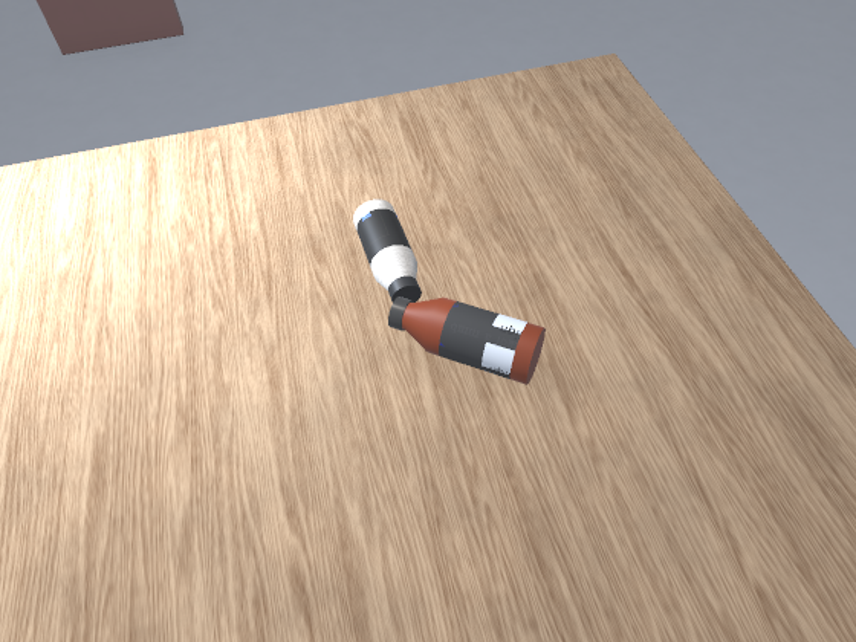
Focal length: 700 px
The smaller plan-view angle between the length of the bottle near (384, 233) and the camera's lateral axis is 72°.
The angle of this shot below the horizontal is 52°.
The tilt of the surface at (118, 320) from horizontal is 0°.
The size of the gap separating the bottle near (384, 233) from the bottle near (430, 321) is 0.6 centimetres.
